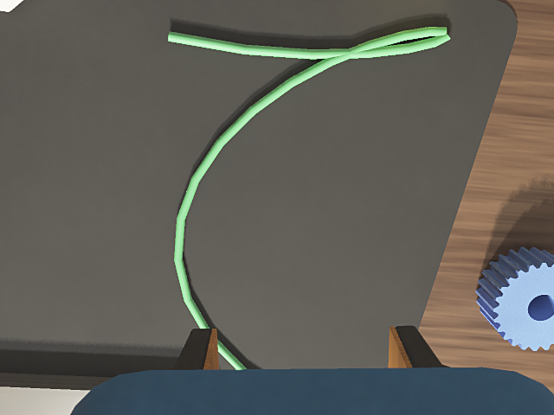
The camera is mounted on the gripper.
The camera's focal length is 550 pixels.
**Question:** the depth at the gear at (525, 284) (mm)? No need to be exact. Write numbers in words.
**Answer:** two hundred fifty-one millimetres

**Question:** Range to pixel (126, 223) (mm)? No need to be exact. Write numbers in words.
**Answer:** two hundred fifty-four millimetres

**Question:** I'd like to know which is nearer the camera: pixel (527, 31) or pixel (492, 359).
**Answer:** pixel (527, 31)

